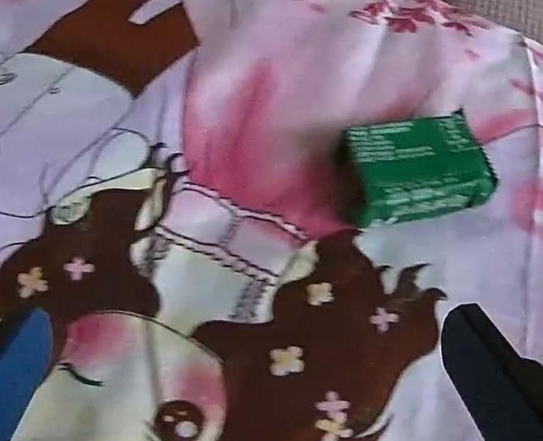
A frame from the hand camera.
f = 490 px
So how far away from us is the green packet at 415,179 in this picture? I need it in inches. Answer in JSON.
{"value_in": 8.2}
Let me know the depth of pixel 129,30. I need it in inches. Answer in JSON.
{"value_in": 9.7}
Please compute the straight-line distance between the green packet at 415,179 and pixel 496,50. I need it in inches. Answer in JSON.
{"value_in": 6.1}
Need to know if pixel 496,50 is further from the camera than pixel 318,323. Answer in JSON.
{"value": true}
